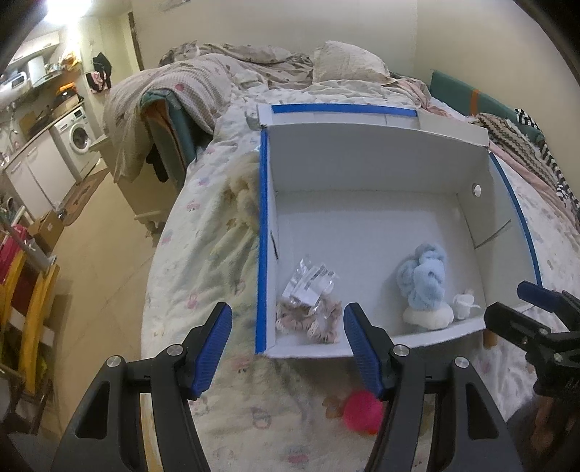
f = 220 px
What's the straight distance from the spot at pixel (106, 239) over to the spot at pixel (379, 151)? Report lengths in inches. About 57.5 in.
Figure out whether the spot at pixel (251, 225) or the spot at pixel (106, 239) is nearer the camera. The spot at pixel (251, 225).
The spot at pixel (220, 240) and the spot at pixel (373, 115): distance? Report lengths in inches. About 16.2 in.
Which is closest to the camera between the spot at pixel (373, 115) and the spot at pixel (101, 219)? The spot at pixel (373, 115).
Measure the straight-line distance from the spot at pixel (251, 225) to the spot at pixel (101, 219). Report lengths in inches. About 59.7 in.
